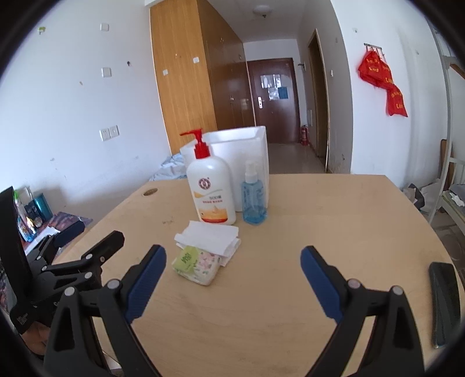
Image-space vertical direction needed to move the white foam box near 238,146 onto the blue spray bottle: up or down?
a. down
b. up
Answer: a
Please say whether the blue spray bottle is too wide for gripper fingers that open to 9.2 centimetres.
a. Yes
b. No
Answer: b
